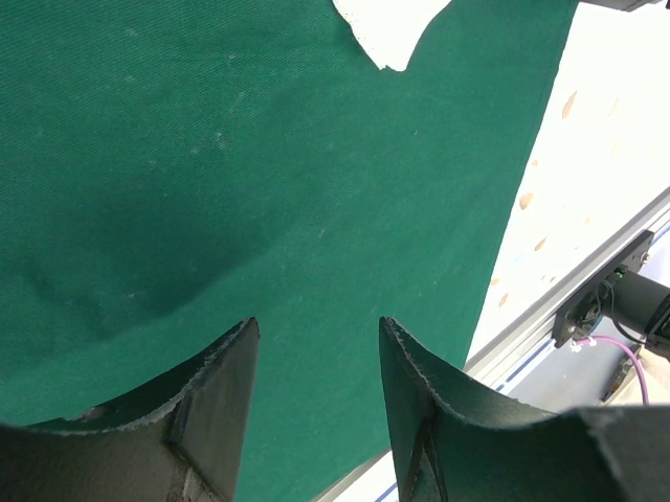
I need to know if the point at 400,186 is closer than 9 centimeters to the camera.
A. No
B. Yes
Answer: A
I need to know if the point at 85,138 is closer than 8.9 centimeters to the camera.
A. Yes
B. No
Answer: B
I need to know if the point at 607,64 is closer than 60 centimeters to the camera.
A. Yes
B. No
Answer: A
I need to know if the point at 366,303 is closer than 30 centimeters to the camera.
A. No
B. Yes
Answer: B
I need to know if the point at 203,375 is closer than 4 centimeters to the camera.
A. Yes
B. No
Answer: B
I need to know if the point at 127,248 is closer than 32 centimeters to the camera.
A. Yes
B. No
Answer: A
